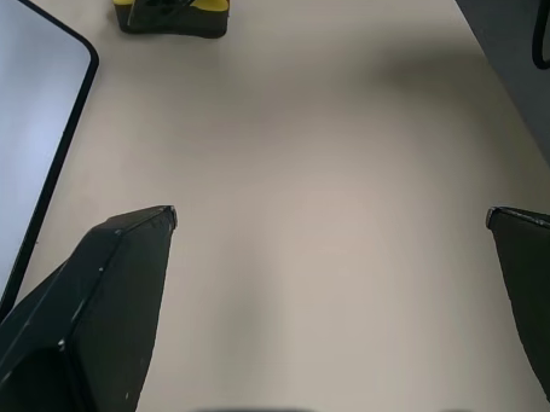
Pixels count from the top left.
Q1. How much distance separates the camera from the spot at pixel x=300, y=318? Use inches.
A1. Approximately 7.6 in

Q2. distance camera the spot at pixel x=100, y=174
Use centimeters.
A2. Approximately 22.4 cm

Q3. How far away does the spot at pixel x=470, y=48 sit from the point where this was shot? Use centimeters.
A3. Approximately 31.6 cm

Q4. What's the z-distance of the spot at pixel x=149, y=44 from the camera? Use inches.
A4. Approximately 11.1 in

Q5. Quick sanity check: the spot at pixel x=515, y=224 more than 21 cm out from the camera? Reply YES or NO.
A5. NO

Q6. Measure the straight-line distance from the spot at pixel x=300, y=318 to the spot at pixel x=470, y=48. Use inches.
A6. Approximately 9.1 in

